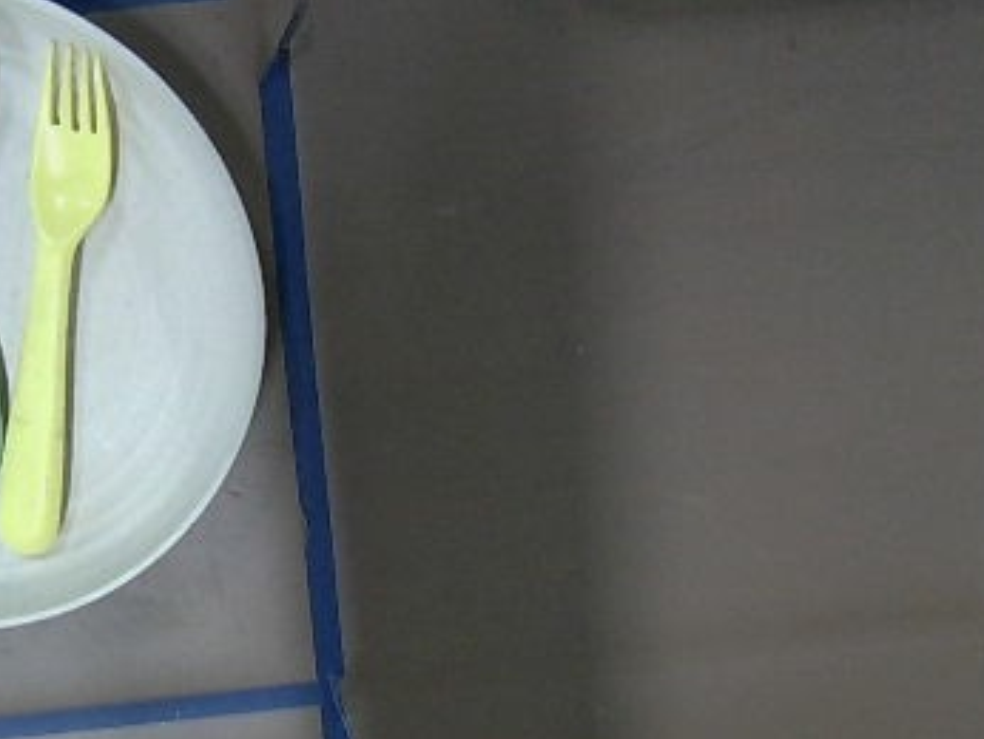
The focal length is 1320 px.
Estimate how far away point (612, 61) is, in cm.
41.4
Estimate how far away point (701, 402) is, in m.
0.452
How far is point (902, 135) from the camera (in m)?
0.424
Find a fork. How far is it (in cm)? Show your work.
Position in the image: (72, 157)
Edge pixels: (24, 552), (87, 50)
Size in the image = √((87 - 24)² + (552 - 50)²) = 506 px
True size ≈ 16.2 cm
Depth = focal length × true size / size in the image = 1320 × 16.2 / 506 = 42.3 cm
